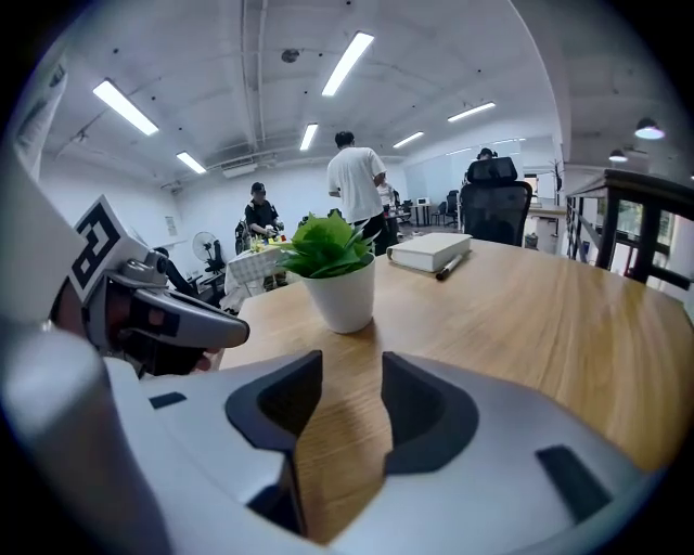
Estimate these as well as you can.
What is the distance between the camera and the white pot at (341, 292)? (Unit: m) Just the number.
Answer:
0.199
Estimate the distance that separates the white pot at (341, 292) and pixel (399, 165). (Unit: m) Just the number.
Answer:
6.876
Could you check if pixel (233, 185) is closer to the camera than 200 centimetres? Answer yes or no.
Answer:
no
